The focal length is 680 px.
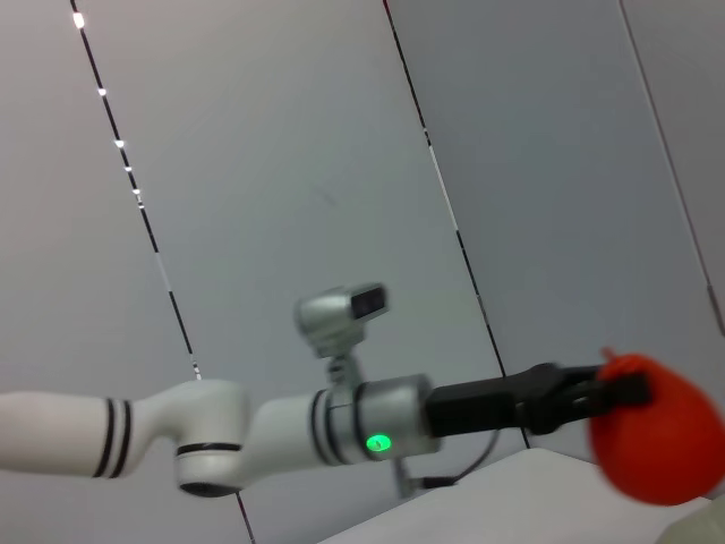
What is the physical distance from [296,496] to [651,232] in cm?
55.1

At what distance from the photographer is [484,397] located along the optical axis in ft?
1.60

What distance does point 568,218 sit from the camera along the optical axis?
0.76 meters

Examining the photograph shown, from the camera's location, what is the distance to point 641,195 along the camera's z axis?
655mm

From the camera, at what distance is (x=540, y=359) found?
35.45 inches

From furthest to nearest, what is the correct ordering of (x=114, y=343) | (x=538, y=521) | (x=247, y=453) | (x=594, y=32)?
(x=114, y=343), (x=538, y=521), (x=594, y=32), (x=247, y=453)

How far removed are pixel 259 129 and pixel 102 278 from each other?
10.93 inches

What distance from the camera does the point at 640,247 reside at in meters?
0.68

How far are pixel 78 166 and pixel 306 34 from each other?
1.148ft

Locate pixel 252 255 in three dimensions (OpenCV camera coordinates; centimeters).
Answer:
(-15.5, -2.4, 90.1)

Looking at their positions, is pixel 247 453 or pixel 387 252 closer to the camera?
pixel 247 453

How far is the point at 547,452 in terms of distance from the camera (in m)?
0.94

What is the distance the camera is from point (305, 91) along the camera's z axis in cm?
94.3

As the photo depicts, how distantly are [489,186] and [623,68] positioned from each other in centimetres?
27.7

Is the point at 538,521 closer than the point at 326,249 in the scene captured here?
Yes

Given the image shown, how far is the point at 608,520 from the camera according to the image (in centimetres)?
70.2

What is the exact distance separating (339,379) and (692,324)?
1.127 feet

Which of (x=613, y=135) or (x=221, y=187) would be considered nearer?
(x=613, y=135)

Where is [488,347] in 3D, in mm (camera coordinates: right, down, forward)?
(172, 107, 995)

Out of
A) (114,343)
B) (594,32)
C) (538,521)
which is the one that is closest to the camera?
(594,32)

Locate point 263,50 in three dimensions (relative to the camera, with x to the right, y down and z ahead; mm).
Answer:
(-144, -302, 933)

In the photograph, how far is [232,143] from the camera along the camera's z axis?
35.68 inches

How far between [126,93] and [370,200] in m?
0.34
